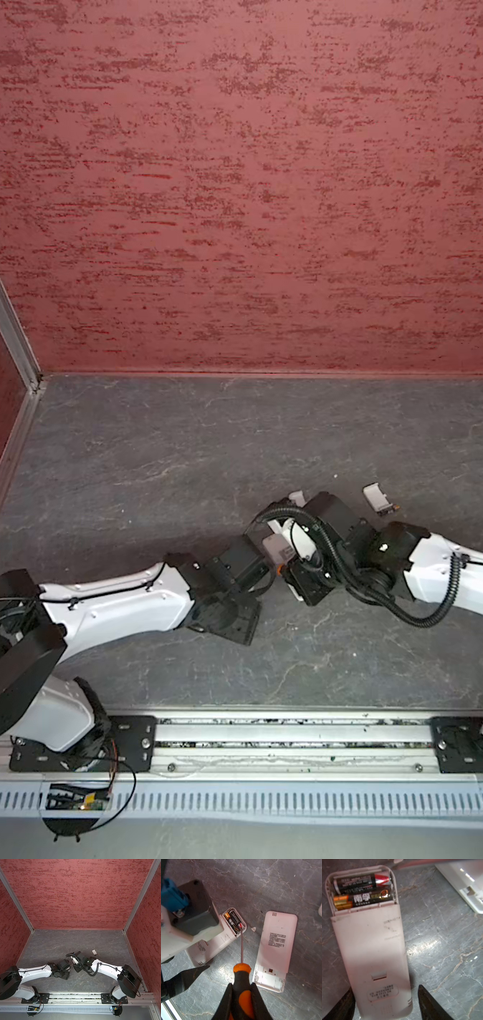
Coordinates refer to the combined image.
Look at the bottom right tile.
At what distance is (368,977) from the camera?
0.241ft

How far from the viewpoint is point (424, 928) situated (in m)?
0.10

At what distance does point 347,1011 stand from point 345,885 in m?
0.09

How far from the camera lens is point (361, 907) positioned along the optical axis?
0.07m

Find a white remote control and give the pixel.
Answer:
(371, 945)

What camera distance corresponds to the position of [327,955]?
7.7 centimetres

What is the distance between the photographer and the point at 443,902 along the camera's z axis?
0.10 m

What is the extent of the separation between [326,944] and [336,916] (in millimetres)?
35

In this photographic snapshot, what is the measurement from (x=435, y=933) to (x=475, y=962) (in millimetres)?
62

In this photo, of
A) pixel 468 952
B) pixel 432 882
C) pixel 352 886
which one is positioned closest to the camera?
pixel 352 886

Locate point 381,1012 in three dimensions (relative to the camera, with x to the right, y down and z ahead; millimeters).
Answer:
(-20, 64, 83)

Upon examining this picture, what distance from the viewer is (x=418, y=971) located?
10.6 cm

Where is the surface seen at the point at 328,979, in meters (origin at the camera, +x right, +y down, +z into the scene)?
(-0.075, 0.038, 0.081)

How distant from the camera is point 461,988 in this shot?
12.6 cm

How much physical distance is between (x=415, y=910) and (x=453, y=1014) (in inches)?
5.39

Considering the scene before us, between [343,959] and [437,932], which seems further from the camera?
[437,932]

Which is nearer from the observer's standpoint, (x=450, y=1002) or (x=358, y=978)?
(x=358, y=978)

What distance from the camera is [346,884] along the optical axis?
0.06 meters
